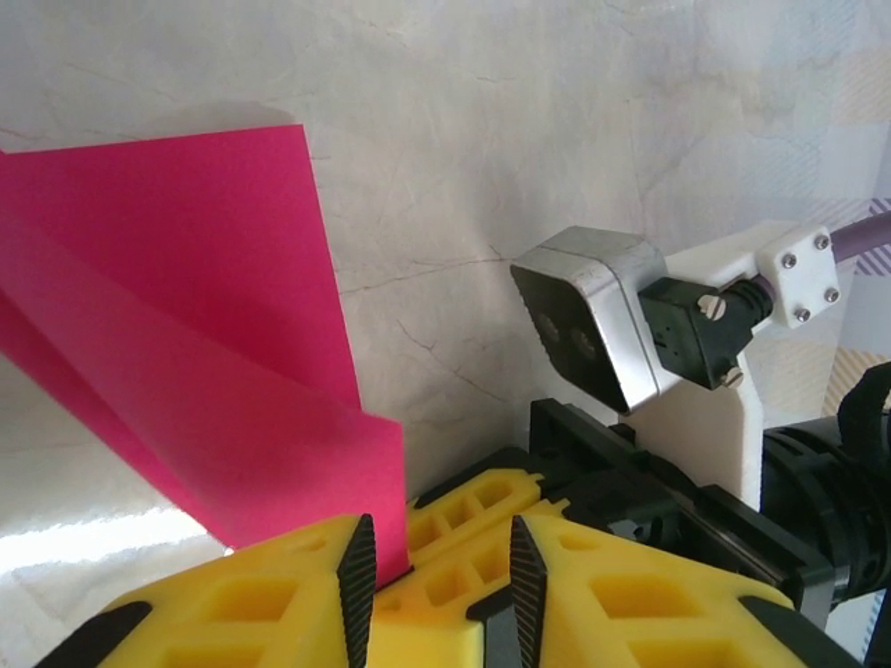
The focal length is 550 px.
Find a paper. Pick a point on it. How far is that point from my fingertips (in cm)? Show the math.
Where the fingertips would meet: at (442, 542), depth ~ 9.3 cm
Paper: at (181, 320), depth ~ 11.1 cm
Ahead = object depth - fingertip depth = 11.1 - 9.3 = 1.8 cm
Right of the fingertips ~ -5.3 cm
Down from the fingertips ~ -3.8 cm
Total distance = sqrt(ahead**2 + right**2 + down**2) = sqrt(1.8**2 + (-5.3)**2 + (-3.8)**2) = 6.8 cm
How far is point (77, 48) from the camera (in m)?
0.092
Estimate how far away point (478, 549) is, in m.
0.141
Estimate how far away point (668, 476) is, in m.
0.154
